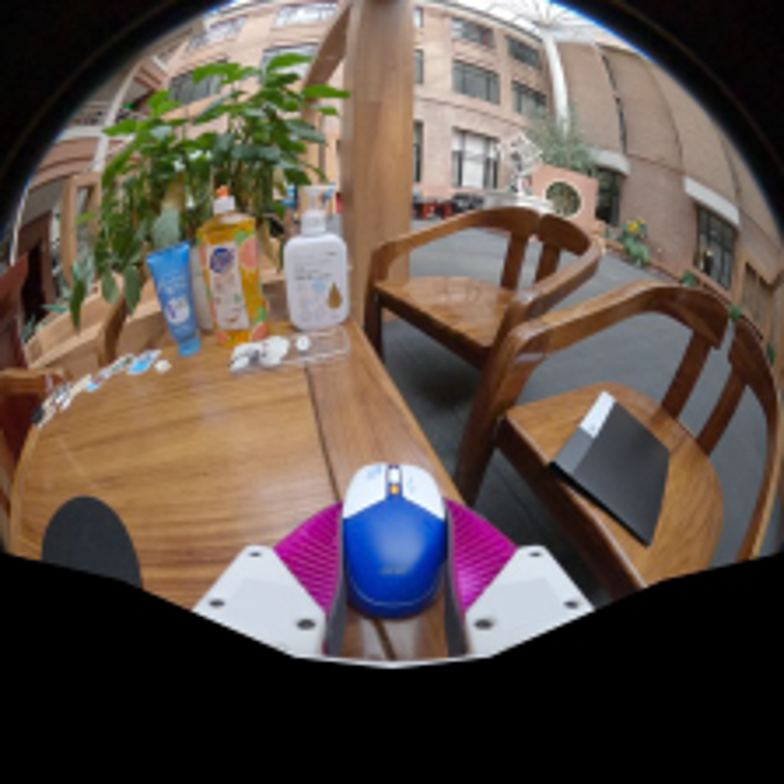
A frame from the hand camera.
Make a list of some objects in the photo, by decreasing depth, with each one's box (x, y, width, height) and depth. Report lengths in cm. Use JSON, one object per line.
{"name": "wooden chair", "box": [364, 206, 238, 162], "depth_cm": 84.0}
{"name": "black folder", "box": [550, 392, 118, 154], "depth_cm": 41.0}
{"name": "white pump bottle", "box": [284, 186, 66, 146], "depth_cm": 35.4}
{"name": "orange soap bottle", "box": [196, 189, 74, 157], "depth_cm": 31.0}
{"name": "blue tube", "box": [147, 242, 53, 115], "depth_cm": 29.5}

